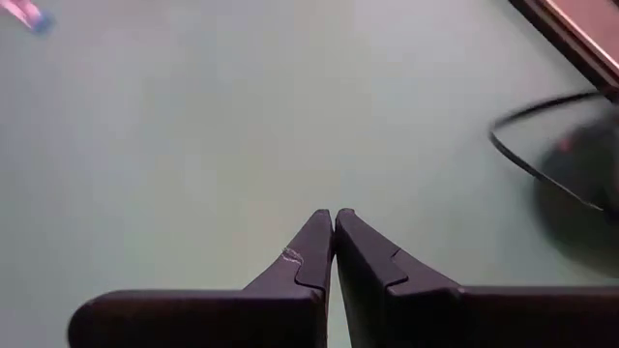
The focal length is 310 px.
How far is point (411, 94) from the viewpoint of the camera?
0.37 m

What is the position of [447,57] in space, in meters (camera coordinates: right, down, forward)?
(0.167, -0.141, 0.378)

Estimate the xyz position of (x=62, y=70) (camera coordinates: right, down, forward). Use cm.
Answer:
(-34.7, -14.7, 43.8)

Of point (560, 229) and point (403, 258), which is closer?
point (403, 258)

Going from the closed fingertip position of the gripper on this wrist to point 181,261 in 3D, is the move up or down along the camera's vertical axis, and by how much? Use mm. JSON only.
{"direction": "down", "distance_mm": 83}

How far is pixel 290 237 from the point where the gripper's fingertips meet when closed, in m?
0.25

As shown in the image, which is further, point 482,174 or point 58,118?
point 58,118

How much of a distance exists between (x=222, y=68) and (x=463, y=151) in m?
0.31

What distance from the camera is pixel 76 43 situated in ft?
1.46

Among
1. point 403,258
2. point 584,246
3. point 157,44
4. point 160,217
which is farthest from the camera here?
point 157,44

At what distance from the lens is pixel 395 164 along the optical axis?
359 mm

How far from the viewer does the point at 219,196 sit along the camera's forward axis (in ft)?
1.23

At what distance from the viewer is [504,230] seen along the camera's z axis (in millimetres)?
332

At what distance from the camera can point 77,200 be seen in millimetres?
393

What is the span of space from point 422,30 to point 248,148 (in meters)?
0.26

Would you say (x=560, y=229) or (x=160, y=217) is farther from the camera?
(x=160, y=217)

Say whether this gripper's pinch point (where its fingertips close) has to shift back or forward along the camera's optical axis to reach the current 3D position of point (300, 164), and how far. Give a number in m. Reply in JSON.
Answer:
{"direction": "forward", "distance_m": 0.262}

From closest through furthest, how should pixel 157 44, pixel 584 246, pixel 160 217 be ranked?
1. pixel 584 246
2. pixel 160 217
3. pixel 157 44

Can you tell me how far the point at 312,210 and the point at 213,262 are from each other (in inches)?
5.06

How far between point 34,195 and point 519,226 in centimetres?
58.3

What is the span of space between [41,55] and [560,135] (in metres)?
0.69

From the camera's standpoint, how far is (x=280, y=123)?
0.39 m

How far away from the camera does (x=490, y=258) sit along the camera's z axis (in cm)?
32.8

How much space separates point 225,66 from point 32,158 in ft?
0.94

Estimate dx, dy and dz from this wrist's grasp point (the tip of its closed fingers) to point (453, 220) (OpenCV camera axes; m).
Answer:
(0.146, 0.032, 0.231)

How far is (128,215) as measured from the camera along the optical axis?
38.2 centimetres

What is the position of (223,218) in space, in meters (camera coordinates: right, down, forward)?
(-0.099, 0.052, 0.367)
